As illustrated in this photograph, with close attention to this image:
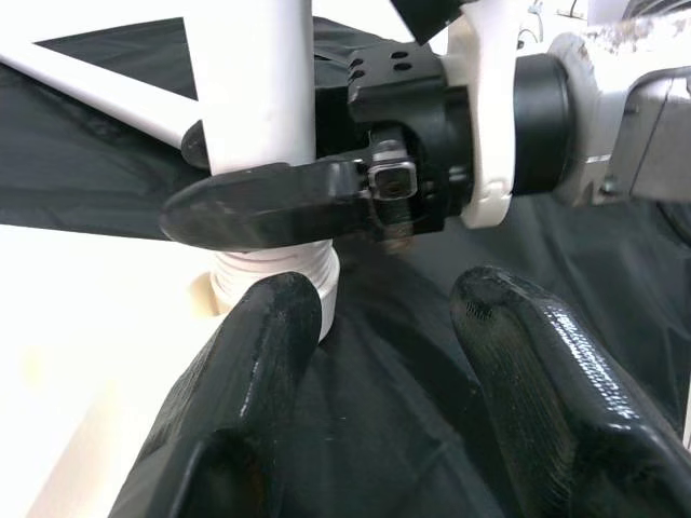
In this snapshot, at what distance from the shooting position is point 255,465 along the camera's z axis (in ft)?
0.19

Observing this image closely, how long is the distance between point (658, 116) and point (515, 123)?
1.42 inches

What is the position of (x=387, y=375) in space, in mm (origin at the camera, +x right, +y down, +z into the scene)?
(17, 52, 193)

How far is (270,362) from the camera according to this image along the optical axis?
66 millimetres

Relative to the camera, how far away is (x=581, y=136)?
0.12 m

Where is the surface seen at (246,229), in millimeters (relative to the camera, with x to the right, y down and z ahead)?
(-28, -8, 121)

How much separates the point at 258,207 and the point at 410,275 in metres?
0.13

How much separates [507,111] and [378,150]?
0.115 ft

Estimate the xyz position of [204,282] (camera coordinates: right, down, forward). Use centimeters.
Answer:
(-6.1, 1.1, 18.5)

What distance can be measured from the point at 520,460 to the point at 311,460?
0.12m

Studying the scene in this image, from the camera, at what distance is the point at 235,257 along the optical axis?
0.15 meters

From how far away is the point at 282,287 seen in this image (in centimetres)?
8.5

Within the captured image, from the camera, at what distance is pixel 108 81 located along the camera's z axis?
275 mm

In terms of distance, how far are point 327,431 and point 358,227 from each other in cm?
9.3

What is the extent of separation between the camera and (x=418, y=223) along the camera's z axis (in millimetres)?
132

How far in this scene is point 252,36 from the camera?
116 millimetres

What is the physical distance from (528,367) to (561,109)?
0.289 ft

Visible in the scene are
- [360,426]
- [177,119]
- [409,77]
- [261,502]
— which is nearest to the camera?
[261,502]

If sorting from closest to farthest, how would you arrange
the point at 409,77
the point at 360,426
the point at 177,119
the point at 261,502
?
the point at 261,502, the point at 409,77, the point at 360,426, the point at 177,119

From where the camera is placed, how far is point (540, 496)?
0.06m

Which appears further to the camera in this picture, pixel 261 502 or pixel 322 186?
pixel 322 186

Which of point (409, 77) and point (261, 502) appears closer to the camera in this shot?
point (261, 502)

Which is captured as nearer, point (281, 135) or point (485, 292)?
point (485, 292)
